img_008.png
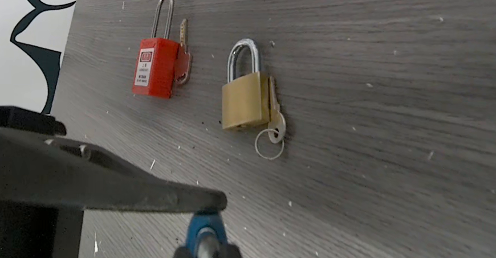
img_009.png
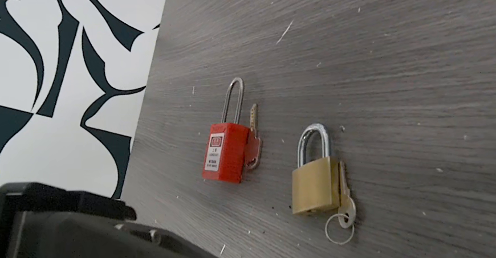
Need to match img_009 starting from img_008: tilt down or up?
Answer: up
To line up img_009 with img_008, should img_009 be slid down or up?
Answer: up
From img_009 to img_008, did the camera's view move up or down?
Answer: down
